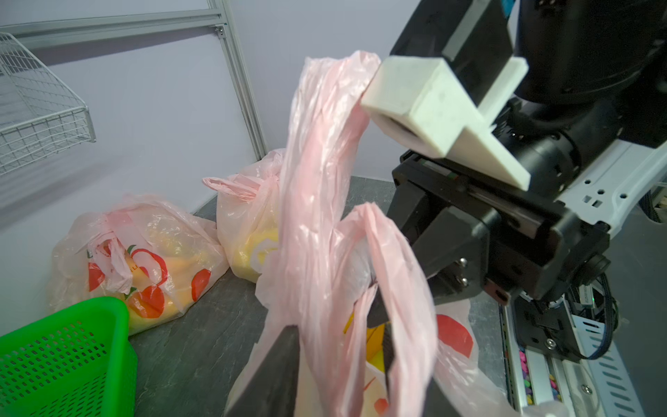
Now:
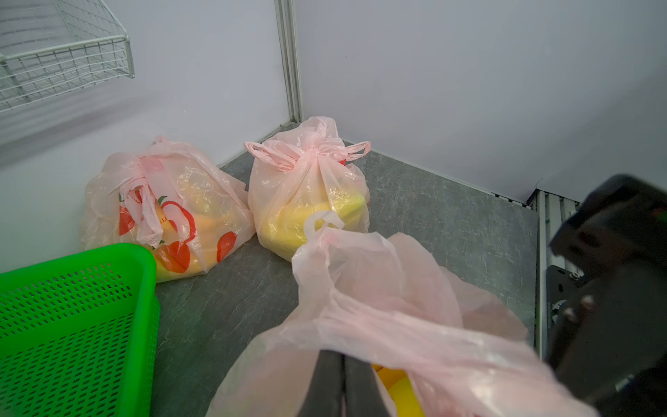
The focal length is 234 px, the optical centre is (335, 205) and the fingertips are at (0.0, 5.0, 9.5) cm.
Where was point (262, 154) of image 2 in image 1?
[220, 186]
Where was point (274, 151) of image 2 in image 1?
[234, 183]
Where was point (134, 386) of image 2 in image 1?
out of view
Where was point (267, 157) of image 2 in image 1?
[225, 189]
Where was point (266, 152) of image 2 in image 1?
[224, 184]
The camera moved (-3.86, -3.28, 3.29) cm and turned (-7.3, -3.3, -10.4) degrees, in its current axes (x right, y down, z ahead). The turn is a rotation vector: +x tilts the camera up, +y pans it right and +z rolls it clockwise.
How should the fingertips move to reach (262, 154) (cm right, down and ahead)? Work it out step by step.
In image 1: (220, 186)
Lens distortion: small
Without the rotation = (220, 186) rotated by (7.3, 3.3, 10.4) degrees = (242, 137)
Parallax in x = 242 − 262 = -20 px
Pixels from centre = 242 − 335 = -93 px
Depth = (focal length × move right − pixels from centre × move ahead) ÷ parallax = (234 × (-3.86) − (-93) × 3.29) ÷ (-20) = (-903.24 − (-305.97)) ÷ (-20) = -597.27 ÷ (-20) = 29.9 cm
Right of the camera ≈ -9.4 cm
Down from the camera ≈ -6.1 cm
Offset = (right, down, depth) − fingertips = (-9.4, -6.1, 29.9) − (0.0, 5.0, 9.5) = (-9.4, -11.1, 20.4) cm
Between the fingers? no
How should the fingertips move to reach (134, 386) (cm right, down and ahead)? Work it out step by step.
In image 1: out of view, so can't triangulate
Depth by eye ≈ 22.0 cm
Right of the camera ≈ -19.0 cm
Down from the camera ≈ 16.0 cm
Offset = (right, down, depth) − fingertips = (-19.0, 16.0, 22.0) − (0.0, 5.0, 9.5) = (-19.0, 11.0, 12.5) cm
Between the fingers? no
